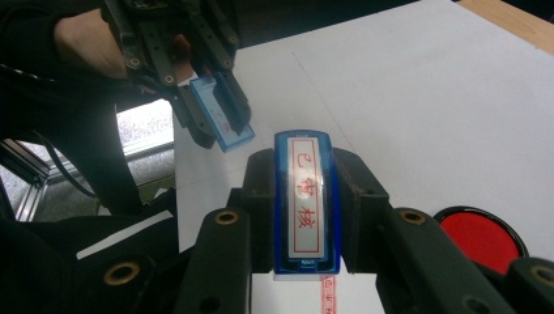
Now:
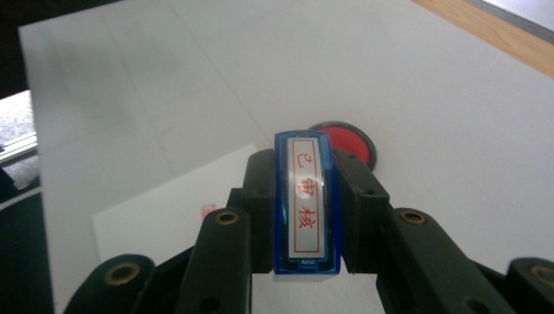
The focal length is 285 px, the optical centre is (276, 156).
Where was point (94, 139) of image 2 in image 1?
[223, 181]
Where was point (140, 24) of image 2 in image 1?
[266, 70]
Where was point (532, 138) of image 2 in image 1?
out of view
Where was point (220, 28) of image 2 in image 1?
[341, 81]
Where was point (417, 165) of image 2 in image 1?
out of view
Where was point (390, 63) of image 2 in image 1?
[539, 140]
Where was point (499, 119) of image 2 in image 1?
out of view
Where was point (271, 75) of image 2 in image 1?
[394, 138]
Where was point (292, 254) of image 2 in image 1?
moved
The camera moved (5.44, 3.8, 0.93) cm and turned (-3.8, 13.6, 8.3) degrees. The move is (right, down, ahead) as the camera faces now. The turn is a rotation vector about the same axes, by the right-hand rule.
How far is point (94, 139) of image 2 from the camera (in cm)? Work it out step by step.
Match in image 1: (223, 181)
Lens distortion: small
With the camera's turn undone = (223, 181) rotated by (3.8, -13.6, -8.3) degrees = (152, 176)
Disparity in x = 152 - 94 = 58 px
Pixels from centre = 152 - 276 = -124 px
Depth = (focal length · move right - pixels from centre · move ahead) / disparity = (285 · 5.44 - (-124) · 0.93) / 58 = (1550.4 - (-115.32)) / 58 = 1665.72 / 58 = 28.7 cm
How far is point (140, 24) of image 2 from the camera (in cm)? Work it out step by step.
Match in image 1: (266, 70)
Lens distortion: small
With the camera's turn undone = (266, 70) rotated by (3.8, -13.6, -8.3) degrees = (181, 52)
Disparity in x = 181 - 140 = 41 px
Pixels from centre = 181 - 276 = -95 px
Depth = (focal length · move right - pixels from centre · move ahead) / disparity = (285 · 5.44 - (-95) · 0.93) / 41 = (1550.4 - (-88.35)) / 41 = 1638.75 / 41 = 40.0 cm
